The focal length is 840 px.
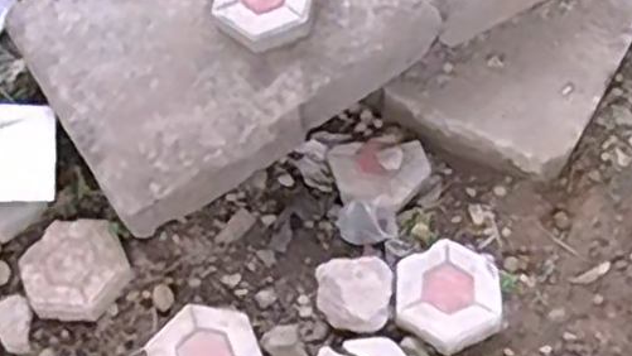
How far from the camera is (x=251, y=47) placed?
1730 millimetres

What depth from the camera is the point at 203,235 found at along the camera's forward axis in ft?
5.671

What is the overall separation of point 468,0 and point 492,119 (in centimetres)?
26.0

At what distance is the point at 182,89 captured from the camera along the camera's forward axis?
1712 mm

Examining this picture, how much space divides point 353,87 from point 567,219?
20.52 inches

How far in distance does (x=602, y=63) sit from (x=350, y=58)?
22.76 inches

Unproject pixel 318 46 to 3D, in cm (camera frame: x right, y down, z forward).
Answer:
(0.5, -27.1, 172.2)

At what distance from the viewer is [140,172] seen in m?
1.652

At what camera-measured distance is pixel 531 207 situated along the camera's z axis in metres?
1.774

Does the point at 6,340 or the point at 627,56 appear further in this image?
the point at 627,56

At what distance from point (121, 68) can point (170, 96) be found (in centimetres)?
12.7

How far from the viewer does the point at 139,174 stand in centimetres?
165.1

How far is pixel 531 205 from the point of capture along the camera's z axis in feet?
5.830

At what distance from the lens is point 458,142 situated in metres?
1.835

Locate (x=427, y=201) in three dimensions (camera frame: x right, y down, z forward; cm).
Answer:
(23.6, 4.9, 180.0)

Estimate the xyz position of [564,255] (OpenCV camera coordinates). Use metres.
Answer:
(0.505, 0.157, 1.721)

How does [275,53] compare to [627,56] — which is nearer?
[275,53]

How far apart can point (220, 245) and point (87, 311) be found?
0.940ft

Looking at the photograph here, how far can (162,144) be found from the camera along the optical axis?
65.36 inches

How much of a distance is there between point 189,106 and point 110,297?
40.7cm
